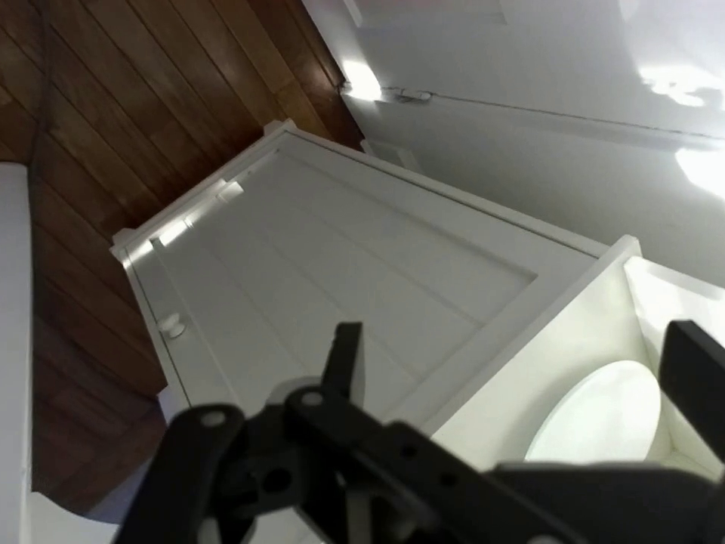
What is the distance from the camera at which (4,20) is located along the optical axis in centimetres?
91.7

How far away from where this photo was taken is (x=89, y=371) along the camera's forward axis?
120.2cm

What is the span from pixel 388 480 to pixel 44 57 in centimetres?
108.7

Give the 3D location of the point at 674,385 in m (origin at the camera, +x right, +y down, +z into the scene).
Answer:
(0.086, 0.031, 0.146)

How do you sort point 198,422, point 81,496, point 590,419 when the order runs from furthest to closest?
1. point 81,496
2. point 590,419
3. point 198,422

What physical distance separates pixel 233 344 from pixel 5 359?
0.733 ft

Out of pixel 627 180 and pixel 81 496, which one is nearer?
pixel 627 180

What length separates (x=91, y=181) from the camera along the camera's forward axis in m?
1.061

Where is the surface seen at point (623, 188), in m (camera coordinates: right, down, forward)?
(0.314, -0.101, 0.644)

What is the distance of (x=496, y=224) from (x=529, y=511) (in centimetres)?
47.0

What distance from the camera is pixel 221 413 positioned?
0.361 feet

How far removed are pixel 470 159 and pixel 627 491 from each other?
87.3 cm

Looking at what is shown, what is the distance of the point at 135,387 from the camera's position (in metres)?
1.265

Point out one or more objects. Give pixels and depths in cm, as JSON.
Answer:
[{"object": "plate", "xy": [606, 415], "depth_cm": 45.3}]

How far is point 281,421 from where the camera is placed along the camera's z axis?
11.5 cm

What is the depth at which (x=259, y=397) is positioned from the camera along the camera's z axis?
20.15 inches

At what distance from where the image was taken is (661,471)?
0.091 metres

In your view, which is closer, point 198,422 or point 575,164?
point 198,422
